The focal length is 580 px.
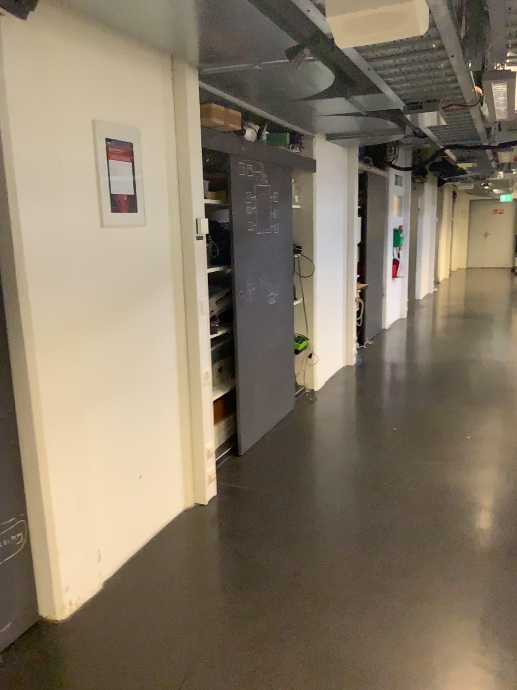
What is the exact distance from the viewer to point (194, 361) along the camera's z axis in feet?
9.86

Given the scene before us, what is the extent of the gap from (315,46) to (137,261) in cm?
114

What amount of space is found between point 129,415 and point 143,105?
1371 mm

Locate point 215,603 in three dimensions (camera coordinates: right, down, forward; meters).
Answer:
(-0.18, 1.04, 2.30)

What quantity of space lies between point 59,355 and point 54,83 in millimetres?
969

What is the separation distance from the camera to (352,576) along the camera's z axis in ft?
8.03

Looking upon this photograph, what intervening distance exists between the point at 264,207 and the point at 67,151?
6.42 feet

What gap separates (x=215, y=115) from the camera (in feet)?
12.5

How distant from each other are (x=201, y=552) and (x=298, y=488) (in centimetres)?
82

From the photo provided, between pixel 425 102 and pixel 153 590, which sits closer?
pixel 153 590

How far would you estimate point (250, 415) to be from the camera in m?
3.99

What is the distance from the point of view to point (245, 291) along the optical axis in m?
3.85

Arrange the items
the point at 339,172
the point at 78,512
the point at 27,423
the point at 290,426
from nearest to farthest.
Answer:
the point at 27,423, the point at 78,512, the point at 290,426, the point at 339,172

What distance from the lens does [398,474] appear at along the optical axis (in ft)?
11.3

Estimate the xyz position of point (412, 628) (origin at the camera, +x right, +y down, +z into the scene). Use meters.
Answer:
(0.56, 1.05, 2.13)

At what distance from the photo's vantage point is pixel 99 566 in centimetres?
242

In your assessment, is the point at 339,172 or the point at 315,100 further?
the point at 339,172

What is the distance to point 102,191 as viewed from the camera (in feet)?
7.59

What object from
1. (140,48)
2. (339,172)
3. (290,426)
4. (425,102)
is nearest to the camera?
(140,48)

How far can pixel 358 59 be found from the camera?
7.31 feet

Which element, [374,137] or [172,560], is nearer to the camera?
[172,560]

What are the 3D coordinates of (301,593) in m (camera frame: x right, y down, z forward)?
(0.17, 1.02, 2.35)

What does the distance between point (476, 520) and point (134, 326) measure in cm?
192
